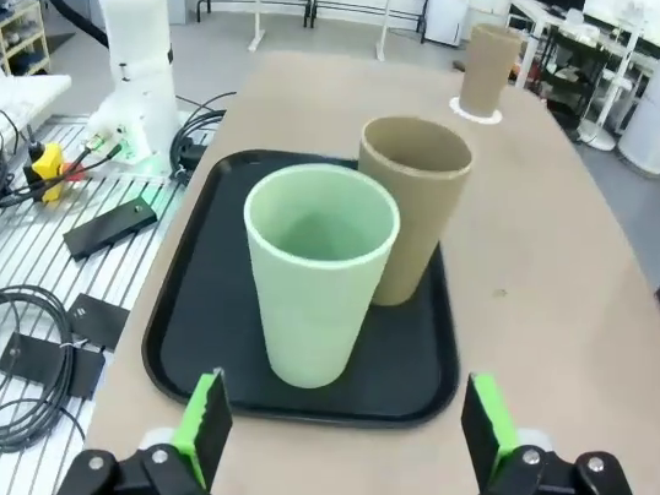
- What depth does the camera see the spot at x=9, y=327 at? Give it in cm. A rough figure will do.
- About 50 centimeters.
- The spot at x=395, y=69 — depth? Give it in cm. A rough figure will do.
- About 83 centimeters.
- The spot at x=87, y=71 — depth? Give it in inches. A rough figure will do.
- About 110 inches.
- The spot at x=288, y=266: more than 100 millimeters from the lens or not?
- Yep.
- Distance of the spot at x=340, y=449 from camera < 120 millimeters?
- Nope.
